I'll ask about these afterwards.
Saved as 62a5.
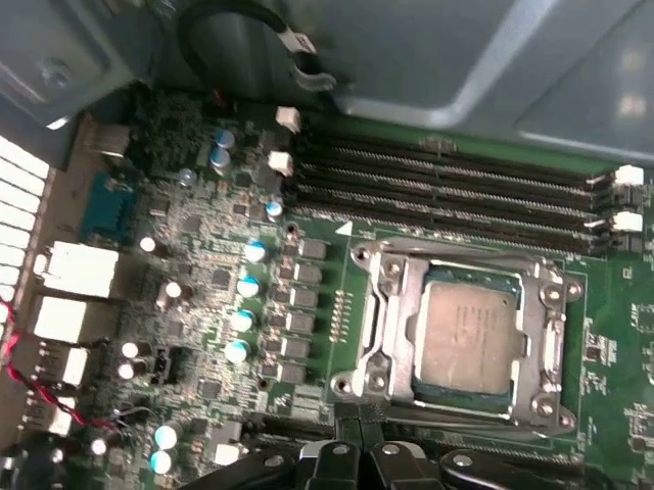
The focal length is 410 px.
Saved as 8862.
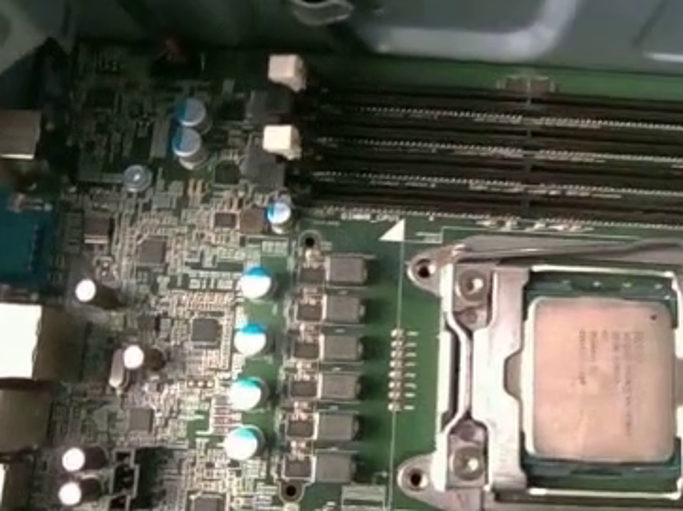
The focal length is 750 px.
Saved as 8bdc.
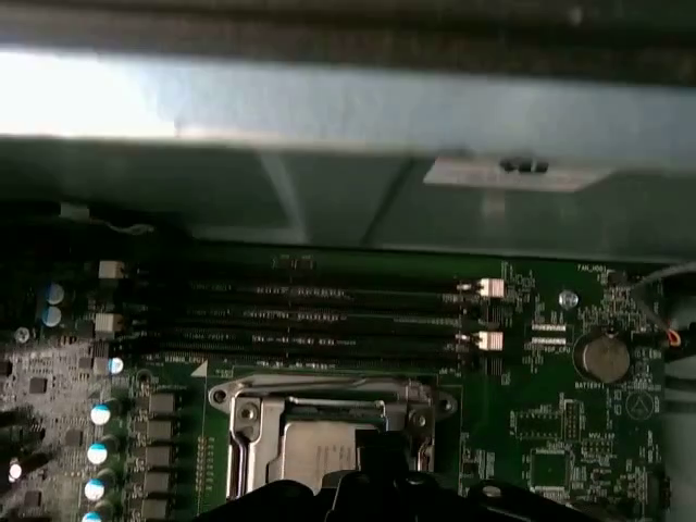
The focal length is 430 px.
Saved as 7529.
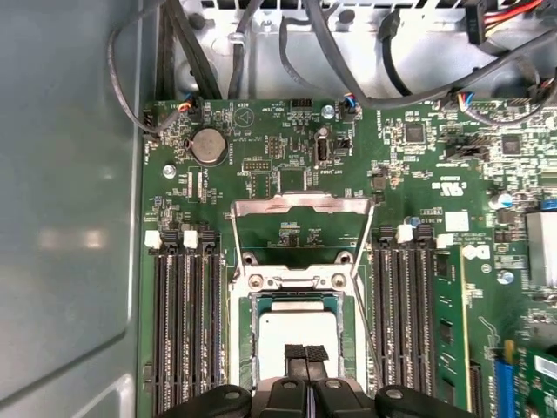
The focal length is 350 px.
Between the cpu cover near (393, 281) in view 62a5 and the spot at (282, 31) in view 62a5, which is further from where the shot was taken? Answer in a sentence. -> Comparing the spot at (282, 31) in view 62a5 with the cpu cover near (393, 281) in view 62a5, the object at greater depth is the cpu cover near (393, 281) in view 62a5.
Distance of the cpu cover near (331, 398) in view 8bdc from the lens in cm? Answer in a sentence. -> The cpu cover near (331, 398) in view 8bdc appears at a camera distance of 17.7 centimetres.
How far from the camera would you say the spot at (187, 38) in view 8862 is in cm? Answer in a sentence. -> Seen from the camera, the spot at (187, 38) in view 8862 lies at a depth of 22.0 centimetres.
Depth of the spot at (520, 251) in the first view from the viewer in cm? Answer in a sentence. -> The camera sees the spot at (520, 251) in the first view at a depth of 17.8 centimetres.
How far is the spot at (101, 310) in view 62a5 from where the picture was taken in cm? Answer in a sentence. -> The distance between the camera and the spot at (101, 310) in view 62a5 comes out to 15.3 centimetres.
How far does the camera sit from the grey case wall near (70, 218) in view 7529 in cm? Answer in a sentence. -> The distance between the camera and the grey case wall near (70, 218) in view 7529 comes out to 13.7 centimetres.
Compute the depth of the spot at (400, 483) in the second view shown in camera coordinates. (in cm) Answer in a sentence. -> The spot at (400, 483) in the second view shown appears at a camera distance of 19.4 centimetres.
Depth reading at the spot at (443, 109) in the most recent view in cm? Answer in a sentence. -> The spot at (443, 109) in the most recent view sits 20.5 centimetres from the camera.
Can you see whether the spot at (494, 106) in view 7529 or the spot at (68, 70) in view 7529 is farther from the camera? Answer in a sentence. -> Between the spot at (68, 70) in view 7529 and the spot at (494, 106) in view 7529, the one that lies farther from the camera is the spot at (494, 106) in view 7529.
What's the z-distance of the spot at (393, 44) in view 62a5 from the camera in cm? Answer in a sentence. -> In camera coordinates, the spot at (393, 44) in view 62a5 has a depth of 14.4 centimetres.
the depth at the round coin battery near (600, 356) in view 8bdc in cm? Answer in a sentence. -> The picture puts the round coin battery near (600, 356) in view 8bdc at a depth of 17.8 centimetres.
